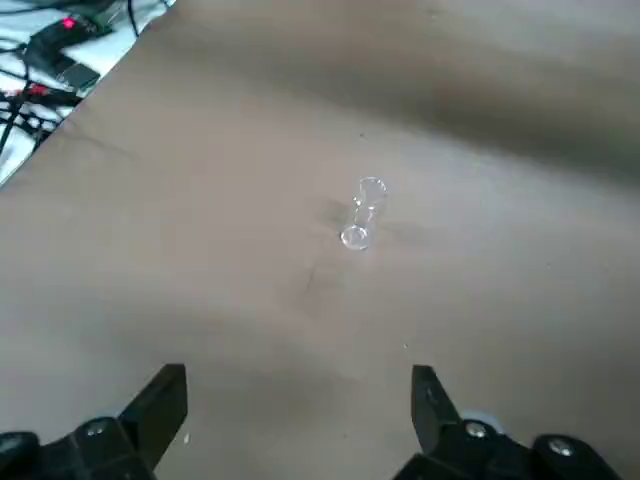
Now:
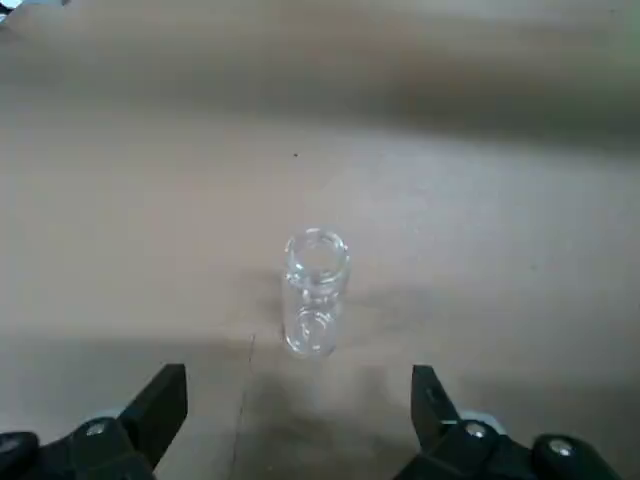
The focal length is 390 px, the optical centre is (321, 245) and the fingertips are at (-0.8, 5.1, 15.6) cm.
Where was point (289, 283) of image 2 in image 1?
[354, 202]
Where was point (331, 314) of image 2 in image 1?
[368, 229]
